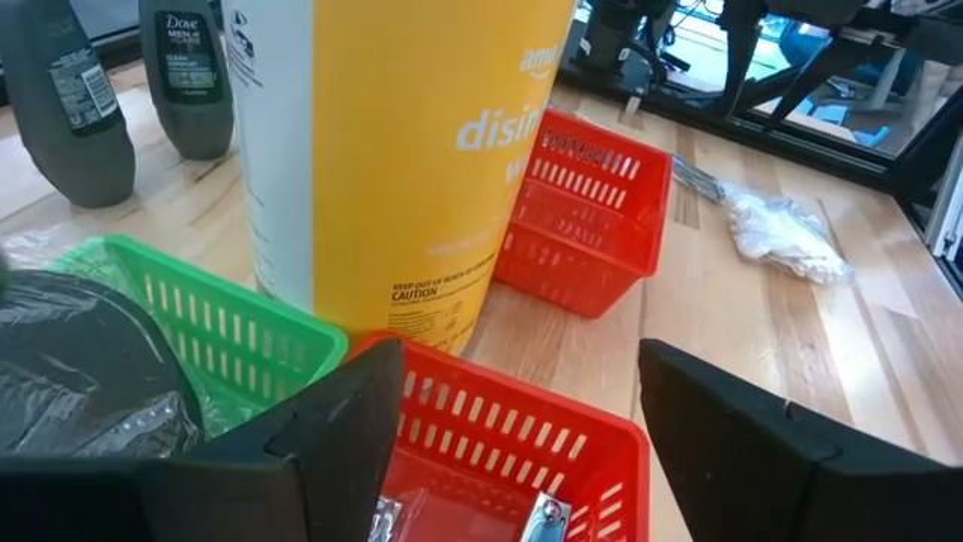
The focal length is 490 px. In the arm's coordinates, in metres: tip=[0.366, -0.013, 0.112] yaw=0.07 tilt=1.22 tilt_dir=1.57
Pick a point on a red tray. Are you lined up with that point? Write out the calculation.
Red tray: pixel (497, 438)
Going straight down, the gripper lands: below the picture
Error right in the picture ~ 0.014 m
Error up in the picture ~ 0.038 m
Picture right, in the arm's axes = (cos(yaw), sin(yaw)) = (cos(0.07), sin(0.07)) = (0.998, 0.070)
Picture up, in the arm's axes = (-sin(yaw), cos(yaw)) = (-0.070, 0.998)
Move = error right * picture right + error up * picture up = 0.014 * (0.998, 0.070) + 0.038 * (-0.070, 0.998) = (0.011, 0.039) m
Target = tip + move = (0.366, -0.013) + (0.011, 0.039) = (0.377, 0.026) m
Distance to move = sqrt(0.011**2 + 0.039**2) = 0.041 m
Lined up (within 0.02 m)? 0.041 >= 0.02, so no
